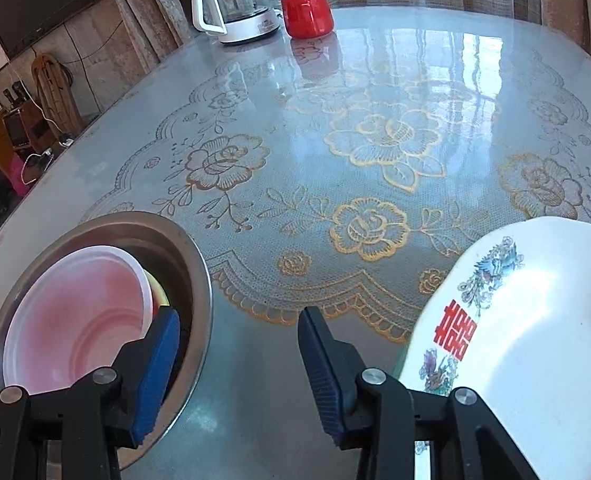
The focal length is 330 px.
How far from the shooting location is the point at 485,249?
0.439ft

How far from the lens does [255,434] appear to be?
0.149 m

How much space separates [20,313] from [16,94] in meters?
2.402

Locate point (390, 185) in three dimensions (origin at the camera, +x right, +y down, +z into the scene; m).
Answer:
(0.076, -0.042, 0.245)

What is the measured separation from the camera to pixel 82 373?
16.6cm

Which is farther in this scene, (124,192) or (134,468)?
(124,192)

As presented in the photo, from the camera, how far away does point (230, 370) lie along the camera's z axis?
0.174m

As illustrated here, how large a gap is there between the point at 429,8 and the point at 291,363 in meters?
0.787

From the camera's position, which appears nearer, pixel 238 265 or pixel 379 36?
pixel 238 265

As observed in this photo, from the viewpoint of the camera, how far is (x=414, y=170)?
0.826 ft

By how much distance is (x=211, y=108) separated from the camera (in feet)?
1.277

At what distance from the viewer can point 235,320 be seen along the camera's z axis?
19.5cm

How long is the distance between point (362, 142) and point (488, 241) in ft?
0.579

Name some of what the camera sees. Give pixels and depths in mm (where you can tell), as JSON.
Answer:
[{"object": "white kettle", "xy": [229, 1], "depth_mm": 496}, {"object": "red mug", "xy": [306, 12], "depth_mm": 457}, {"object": "steel bowl", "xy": [200, 281], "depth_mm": 153}, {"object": "white plate", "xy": [562, 360]}]

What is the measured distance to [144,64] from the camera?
1126 mm

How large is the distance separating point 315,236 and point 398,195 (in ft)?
0.239

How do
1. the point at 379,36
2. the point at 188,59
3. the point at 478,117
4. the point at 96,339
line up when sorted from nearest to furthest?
the point at 96,339 → the point at 478,117 → the point at 379,36 → the point at 188,59

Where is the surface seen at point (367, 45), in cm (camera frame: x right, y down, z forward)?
(12.8, -30.4, 44.3)
